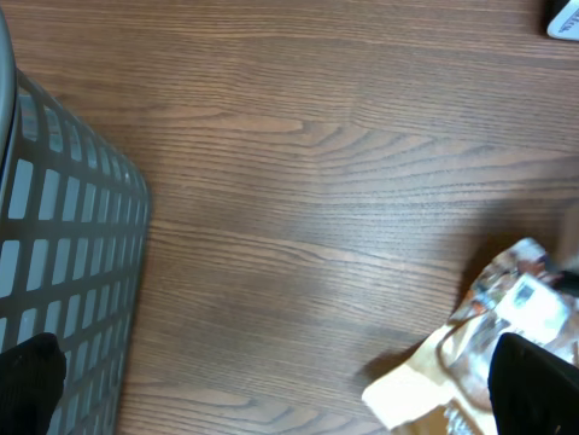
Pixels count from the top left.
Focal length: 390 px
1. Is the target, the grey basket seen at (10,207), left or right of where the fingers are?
Left
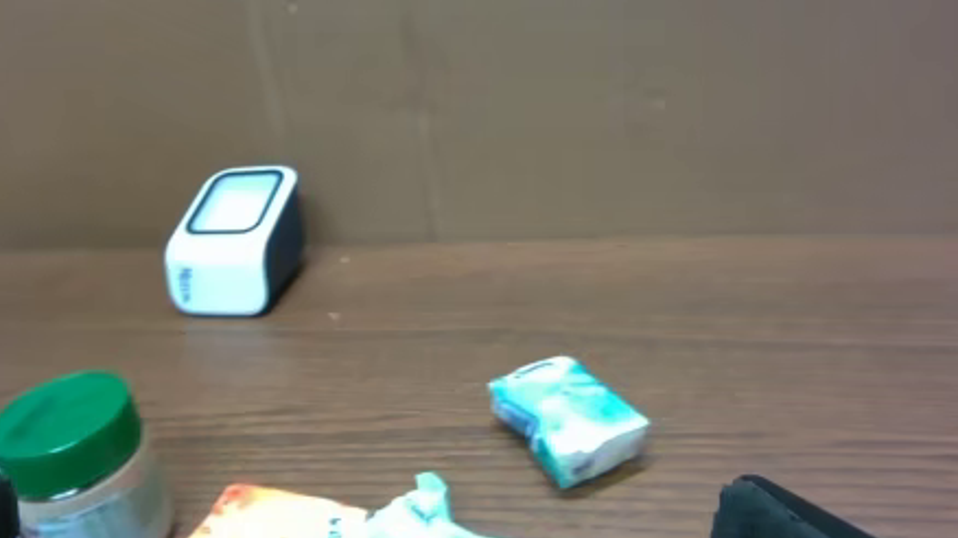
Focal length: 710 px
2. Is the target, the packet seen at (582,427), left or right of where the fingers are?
Right
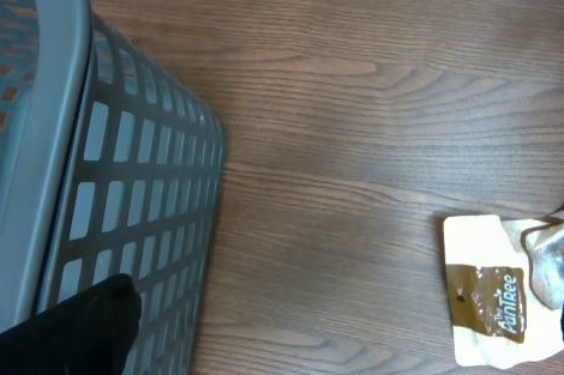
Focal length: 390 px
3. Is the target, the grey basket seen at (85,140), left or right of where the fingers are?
Left
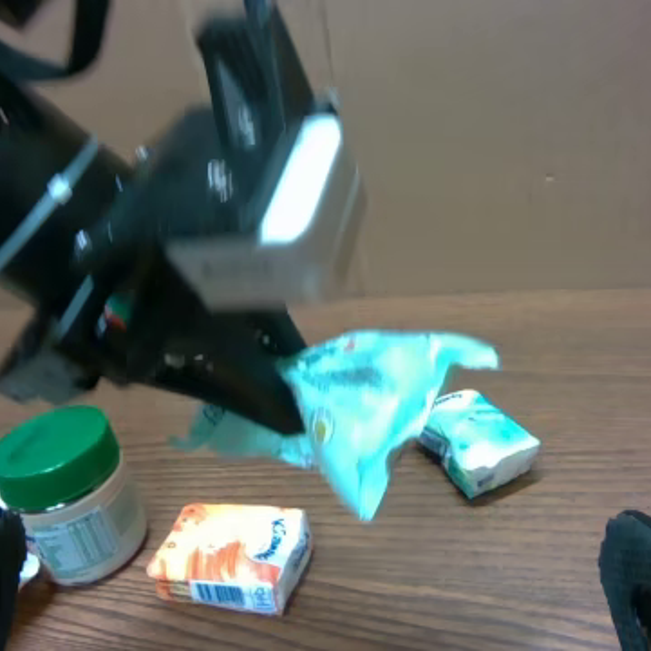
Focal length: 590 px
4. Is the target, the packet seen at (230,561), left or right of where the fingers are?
Left
